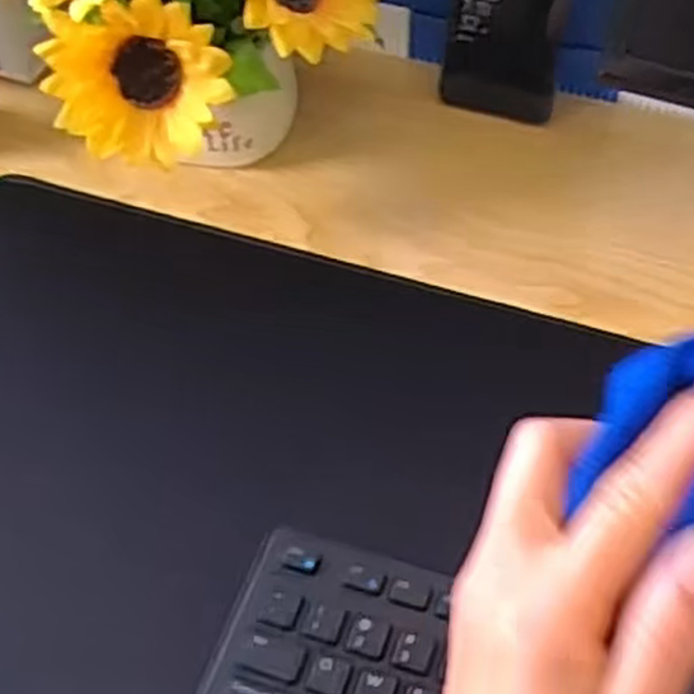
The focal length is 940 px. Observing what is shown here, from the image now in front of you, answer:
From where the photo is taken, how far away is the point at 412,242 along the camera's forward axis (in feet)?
1.841

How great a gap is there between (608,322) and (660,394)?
0.866ft

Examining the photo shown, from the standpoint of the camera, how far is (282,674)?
377 mm

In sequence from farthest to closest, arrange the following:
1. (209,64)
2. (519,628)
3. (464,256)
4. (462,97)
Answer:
(462,97) > (464,256) > (209,64) > (519,628)

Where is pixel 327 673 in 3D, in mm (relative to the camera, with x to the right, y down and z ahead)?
(-7, 128, 376)

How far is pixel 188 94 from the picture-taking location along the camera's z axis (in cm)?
50.2

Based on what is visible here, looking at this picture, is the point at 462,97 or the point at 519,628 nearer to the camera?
the point at 519,628

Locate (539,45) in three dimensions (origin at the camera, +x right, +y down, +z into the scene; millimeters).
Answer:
(123, -193, 589)

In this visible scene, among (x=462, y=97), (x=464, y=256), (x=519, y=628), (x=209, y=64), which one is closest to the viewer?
(x=519, y=628)

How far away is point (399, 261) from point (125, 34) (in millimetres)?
189

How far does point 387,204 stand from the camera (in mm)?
588

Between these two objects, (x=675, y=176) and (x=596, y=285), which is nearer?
(x=596, y=285)

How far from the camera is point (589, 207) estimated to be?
0.583 m

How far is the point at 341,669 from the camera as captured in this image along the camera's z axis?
1.236ft

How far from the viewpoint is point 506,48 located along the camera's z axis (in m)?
0.594

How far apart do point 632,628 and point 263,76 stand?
0.372 meters

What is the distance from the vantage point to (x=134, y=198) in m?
0.579

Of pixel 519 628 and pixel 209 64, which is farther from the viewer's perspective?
pixel 209 64

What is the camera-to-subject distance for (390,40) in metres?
0.667

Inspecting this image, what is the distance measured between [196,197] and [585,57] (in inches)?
10.30

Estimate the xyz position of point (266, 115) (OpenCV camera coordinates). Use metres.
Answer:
(-0.049, -0.144, 0.588)

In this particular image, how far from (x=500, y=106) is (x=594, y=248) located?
0.128 meters

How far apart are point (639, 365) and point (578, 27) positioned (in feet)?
1.281
